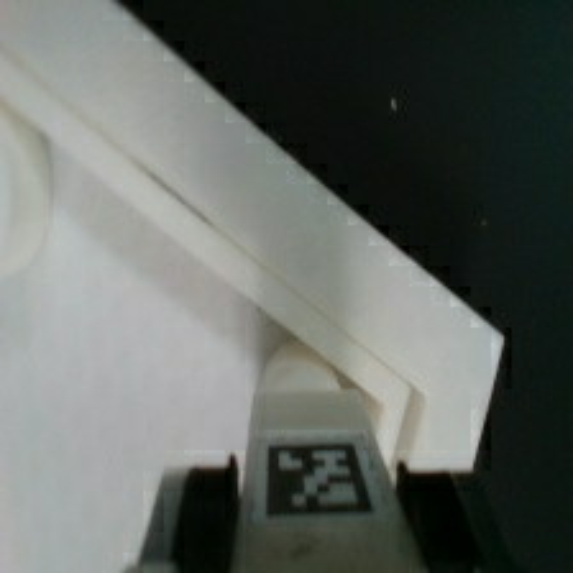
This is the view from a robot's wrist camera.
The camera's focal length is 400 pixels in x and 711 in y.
> How far is it from the spot at <331, 175> over to the spot at <85, 195>?
Options: 48 mm | 87 mm
87 mm
> From the camera, how far is the spot at <331, 175>?
Options: 150 mm | 98 mm | 232 mm
150 mm
> Is the separation between the spot at <259, 374> and the camera under 70 mm?
Options: No | Yes
No
> Estimate, in the real 3D scene, the distance from the spot at <538, 280> to the spot at <259, 374>.
Options: 111 mm | 337 mm | 193 mm
111 mm
